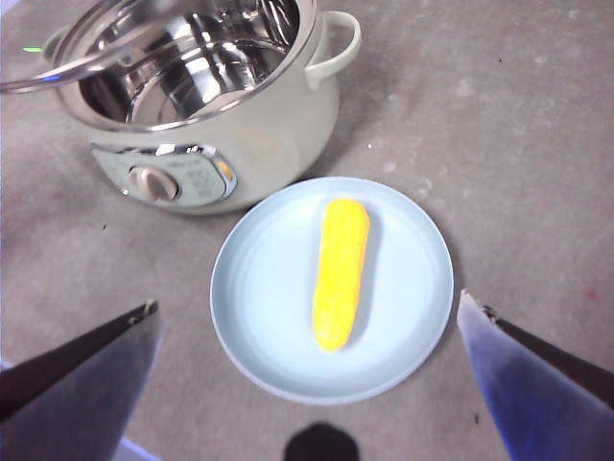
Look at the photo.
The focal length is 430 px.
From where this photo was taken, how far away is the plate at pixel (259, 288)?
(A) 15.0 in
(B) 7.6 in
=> A
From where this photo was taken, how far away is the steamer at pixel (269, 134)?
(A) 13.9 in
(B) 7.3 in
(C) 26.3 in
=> A
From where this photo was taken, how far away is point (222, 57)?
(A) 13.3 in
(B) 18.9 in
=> B
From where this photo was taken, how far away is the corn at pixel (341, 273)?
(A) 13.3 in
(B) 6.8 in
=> A
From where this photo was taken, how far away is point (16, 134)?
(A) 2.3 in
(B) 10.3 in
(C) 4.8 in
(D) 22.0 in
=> D
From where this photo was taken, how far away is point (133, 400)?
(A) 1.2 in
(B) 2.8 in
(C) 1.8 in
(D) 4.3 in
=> D
